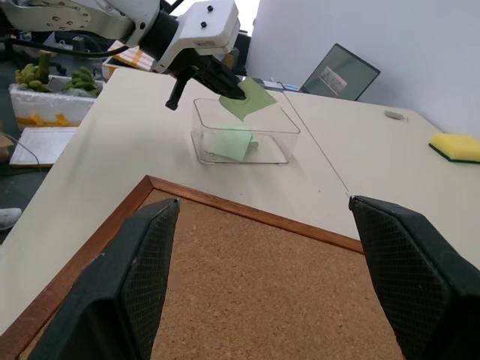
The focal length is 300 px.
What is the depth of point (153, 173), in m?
0.37
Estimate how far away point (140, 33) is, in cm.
29.8
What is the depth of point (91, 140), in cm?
40.3
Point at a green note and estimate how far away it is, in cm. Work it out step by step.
Location: (259, 99)
Edges: (230, 112), (263, 88)
Span in pixels = sqrt((263 - 230)**2 + (112 - 88)**2) = 41 px
True span ~ 5.3 cm
Distance from the camera = focal length * true span / span in pixels = 300 * 5.3 / 41 = 38.8 cm
